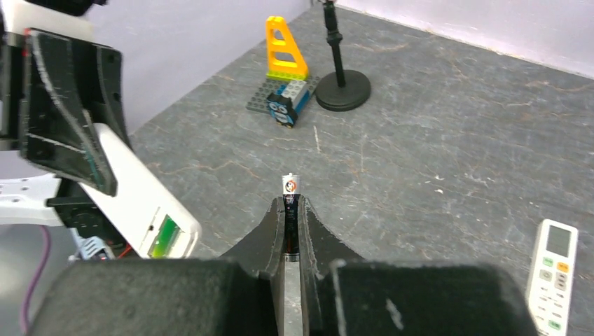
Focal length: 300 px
3D distance between the spot at pixel (334, 196) and the spot at pixel (188, 285) (inches) = 18.5
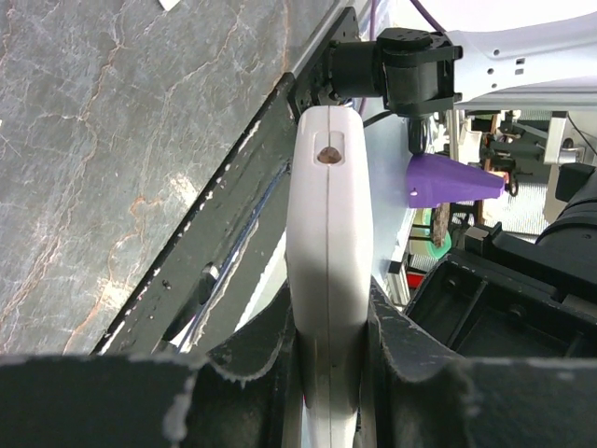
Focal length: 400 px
3D distance between the spot at pixel (57, 254) and the spot at pixel (182, 153) (inches) = 4.3
